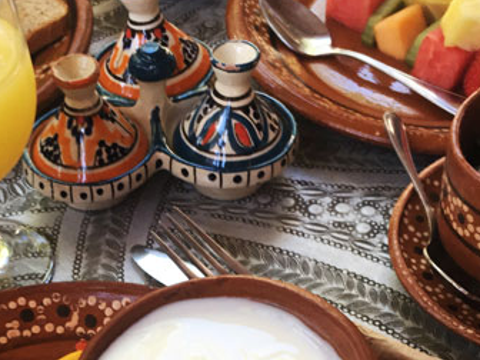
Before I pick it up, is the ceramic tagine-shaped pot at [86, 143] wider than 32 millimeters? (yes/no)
yes
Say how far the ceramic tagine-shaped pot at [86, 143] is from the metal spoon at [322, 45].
168 millimeters
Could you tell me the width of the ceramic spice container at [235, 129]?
59 millimeters
